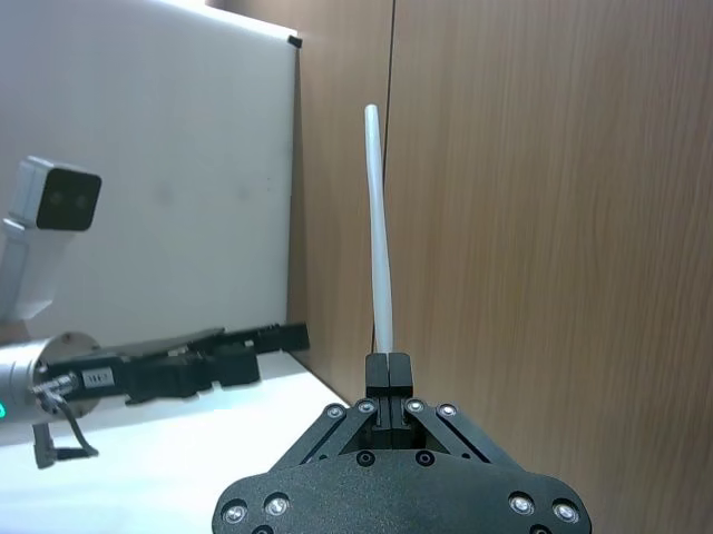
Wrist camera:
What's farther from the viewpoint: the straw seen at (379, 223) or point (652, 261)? Farther: point (652, 261)
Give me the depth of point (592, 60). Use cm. Estimated at 36.7 centimetres.
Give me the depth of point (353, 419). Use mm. It's about 130 millimetres away.
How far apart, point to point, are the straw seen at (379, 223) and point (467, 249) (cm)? Looks like 33.9 centimetres.
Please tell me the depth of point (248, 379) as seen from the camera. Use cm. Point (248, 379) sits about 25.4 centimetres away.
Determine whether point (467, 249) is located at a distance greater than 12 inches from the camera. yes
